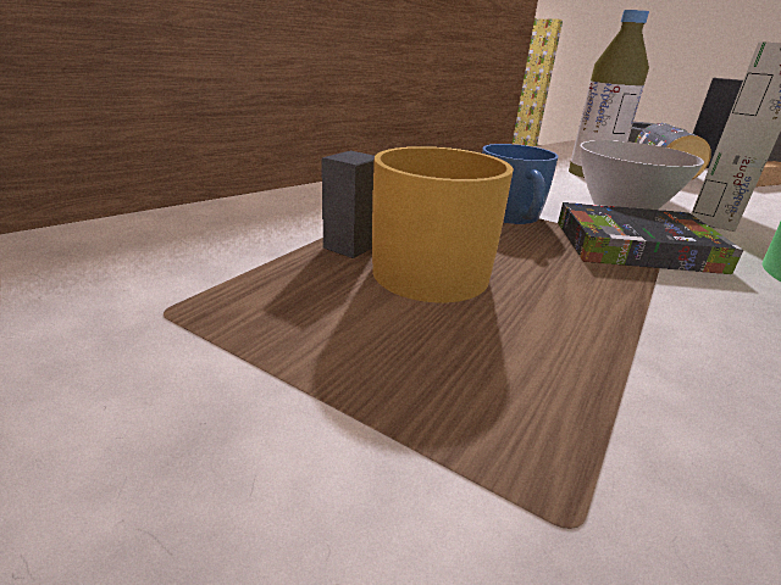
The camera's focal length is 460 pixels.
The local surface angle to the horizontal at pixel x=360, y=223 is 90°.
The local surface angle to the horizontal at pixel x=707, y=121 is 90°.
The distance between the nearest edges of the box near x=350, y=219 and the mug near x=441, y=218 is 0.014 m.
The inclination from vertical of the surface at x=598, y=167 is 20°.
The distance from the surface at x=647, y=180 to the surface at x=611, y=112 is 0.197 m.
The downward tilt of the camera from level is 29°.
